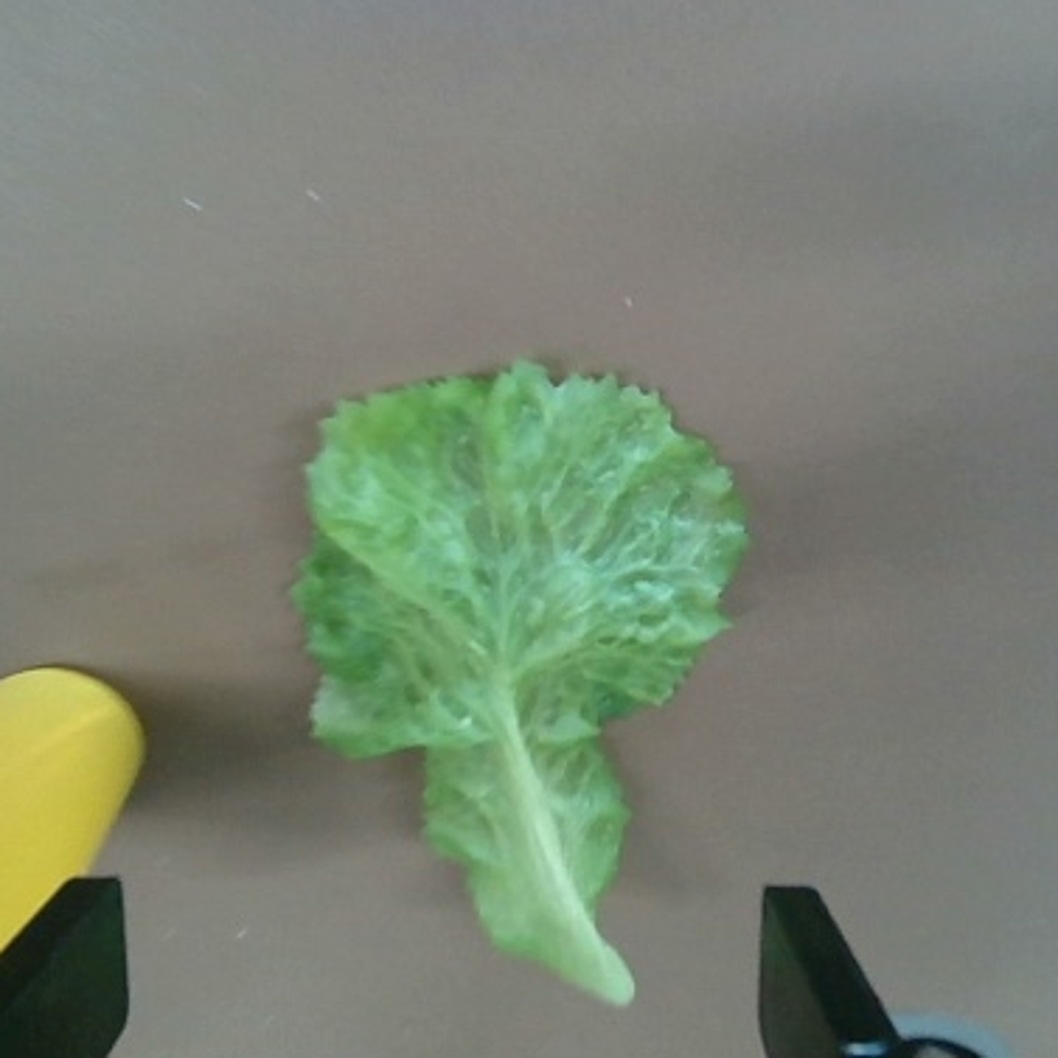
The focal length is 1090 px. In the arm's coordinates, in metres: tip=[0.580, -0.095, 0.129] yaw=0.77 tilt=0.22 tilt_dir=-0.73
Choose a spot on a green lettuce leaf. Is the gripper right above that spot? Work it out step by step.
Green lettuce leaf: pixel (526, 551)
Spot straight below the gripper: (467, 601)
Gap right in the image ≈ 0.015 m
Gap up in the image ≈ 0.011 m
Image right, in the arm's axes = (cos(yaw), sin(yaw)) = (cos(0.77), sin(0.77)) = (0.718, 0.696)
Image up, in the arm's axes = (-sin(yaw), cos(yaw)) = (-0.696, 0.718)
Move = gap right · image right + gap up · image up = 0.015 · (0.718, 0.696) + 0.011 · (-0.696, 0.718) = (0.003, 0.018) m
Goal = tip + move = (0.580, -0.095) + (0.003, 0.018) = (0.583, -0.077) m
Length of the move = √(0.003² + 0.018²) = 0.018 m
Lined up (within 0.02 m)? 0.018 < 0.02, so yes
